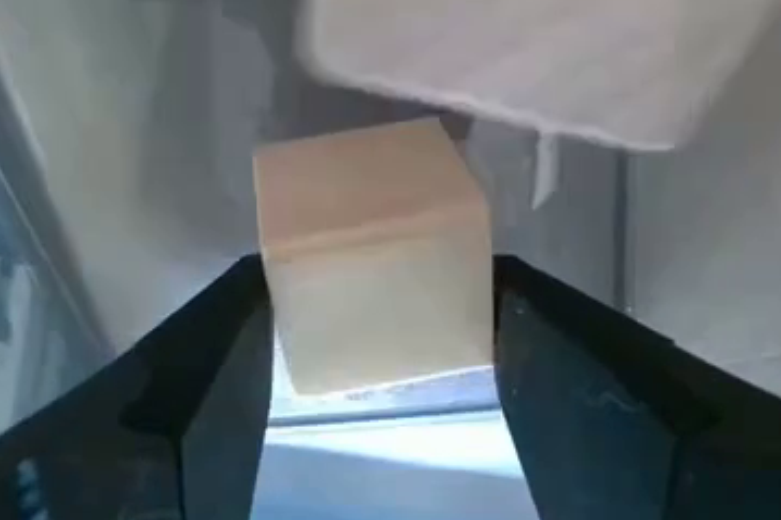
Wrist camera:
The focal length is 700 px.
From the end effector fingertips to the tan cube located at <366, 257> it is 2 centimetres.
